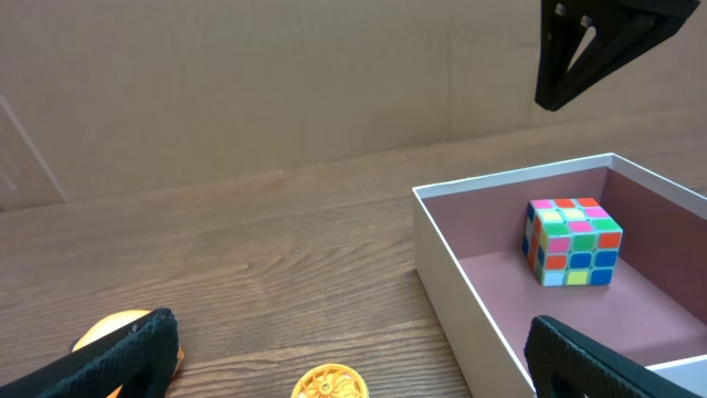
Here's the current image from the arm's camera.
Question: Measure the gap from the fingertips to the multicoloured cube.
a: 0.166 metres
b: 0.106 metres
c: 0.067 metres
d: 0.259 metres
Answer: d

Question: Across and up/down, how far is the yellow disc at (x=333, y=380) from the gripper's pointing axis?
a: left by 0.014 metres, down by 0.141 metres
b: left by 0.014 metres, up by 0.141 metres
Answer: a

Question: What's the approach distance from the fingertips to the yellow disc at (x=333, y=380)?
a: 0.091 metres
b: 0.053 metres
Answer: a

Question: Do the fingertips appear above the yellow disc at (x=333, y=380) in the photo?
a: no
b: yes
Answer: b

